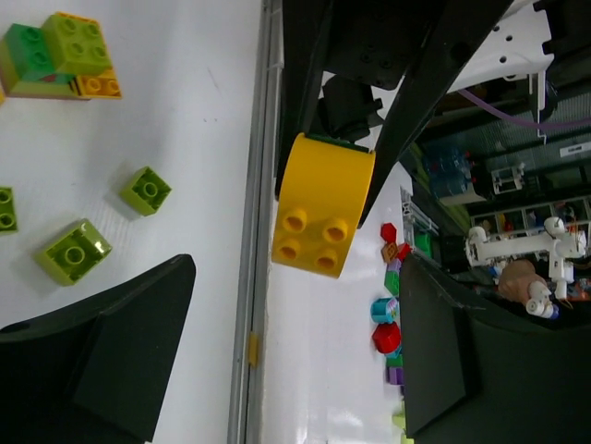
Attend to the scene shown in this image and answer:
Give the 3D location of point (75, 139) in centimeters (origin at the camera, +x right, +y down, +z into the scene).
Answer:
(-18.5, -7.2, 30.2)

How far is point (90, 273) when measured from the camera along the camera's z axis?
293 mm

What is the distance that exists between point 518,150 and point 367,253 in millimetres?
4215

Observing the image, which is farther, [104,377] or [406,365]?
[406,365]

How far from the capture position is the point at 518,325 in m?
0.076

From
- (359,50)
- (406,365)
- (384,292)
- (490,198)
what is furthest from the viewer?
(490,198)

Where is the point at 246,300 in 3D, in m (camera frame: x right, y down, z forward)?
(-0.059, 0.089, 0.431)

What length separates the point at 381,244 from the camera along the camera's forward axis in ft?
2.581

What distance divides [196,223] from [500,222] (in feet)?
17.998

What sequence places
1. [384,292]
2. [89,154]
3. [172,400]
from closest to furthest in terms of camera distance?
[89,154] < [172,400] < [384,292]

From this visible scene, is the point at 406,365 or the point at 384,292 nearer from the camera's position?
the point at 406,365

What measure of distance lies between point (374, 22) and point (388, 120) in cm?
4.6

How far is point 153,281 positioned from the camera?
112mm

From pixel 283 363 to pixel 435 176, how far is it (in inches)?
157.86

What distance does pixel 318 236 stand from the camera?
5.72 inches

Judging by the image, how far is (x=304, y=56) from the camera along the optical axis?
0.458ft

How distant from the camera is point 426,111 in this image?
14.2cm

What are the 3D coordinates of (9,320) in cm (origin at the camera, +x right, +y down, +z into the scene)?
(-19.5, 6.5, 24.4)

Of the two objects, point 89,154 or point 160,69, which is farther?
point 160,69

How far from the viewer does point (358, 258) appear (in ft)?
2.252

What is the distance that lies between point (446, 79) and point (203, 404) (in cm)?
35.3

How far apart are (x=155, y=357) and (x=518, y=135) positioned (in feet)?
15.368

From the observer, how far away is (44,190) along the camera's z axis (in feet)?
0.907
